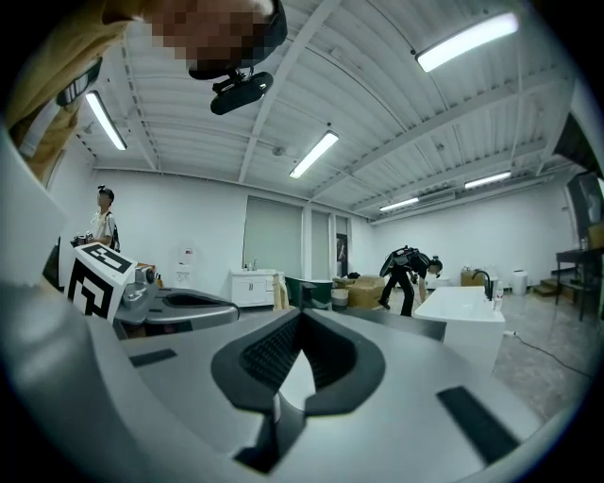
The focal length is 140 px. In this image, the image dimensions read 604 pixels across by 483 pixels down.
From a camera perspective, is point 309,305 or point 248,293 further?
point 248,293

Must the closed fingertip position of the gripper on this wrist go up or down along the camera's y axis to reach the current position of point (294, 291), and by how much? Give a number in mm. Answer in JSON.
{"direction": "down", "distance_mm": 1001}

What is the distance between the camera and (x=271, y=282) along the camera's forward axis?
2.60 metres

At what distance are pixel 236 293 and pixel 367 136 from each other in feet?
11.02

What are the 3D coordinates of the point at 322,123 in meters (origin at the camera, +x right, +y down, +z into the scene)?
(0.285, -1.606, 1.627)

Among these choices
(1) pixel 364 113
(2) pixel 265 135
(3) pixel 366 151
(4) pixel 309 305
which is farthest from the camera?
(3) pixel 366 151

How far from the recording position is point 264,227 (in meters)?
3.24

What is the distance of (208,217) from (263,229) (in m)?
1.24

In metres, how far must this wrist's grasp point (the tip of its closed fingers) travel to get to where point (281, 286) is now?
0.41

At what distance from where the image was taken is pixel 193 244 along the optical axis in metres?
2.29

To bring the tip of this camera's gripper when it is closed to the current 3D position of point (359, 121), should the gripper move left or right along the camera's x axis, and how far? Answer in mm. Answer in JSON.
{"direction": "right", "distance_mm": 789}

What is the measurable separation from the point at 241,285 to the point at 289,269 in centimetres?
132.7

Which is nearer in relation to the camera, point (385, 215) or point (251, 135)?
point (251, 135)

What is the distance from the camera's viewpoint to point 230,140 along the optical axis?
1857 mm

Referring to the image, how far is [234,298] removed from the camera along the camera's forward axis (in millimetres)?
2268

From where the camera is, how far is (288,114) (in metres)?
1.50

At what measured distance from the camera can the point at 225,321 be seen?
0.485 feet

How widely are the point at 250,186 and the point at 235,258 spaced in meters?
1.60

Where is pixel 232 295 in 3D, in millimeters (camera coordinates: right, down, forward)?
(-1203, 978, 2258)

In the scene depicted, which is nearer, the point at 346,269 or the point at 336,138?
the point at 336,138

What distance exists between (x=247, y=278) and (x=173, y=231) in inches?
71.15

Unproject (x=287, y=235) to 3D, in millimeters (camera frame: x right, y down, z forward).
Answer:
(-351, -111, 3500)

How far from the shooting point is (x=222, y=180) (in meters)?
2.66

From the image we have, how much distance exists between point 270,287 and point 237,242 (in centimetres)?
116.4

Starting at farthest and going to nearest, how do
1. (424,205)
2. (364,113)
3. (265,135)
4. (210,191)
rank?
(424,205)
(210,191)
(265,135)
(364,113)

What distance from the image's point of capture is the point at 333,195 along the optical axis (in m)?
3.79

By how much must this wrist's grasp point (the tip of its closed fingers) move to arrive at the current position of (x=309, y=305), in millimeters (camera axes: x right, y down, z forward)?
(33, 175, 364)
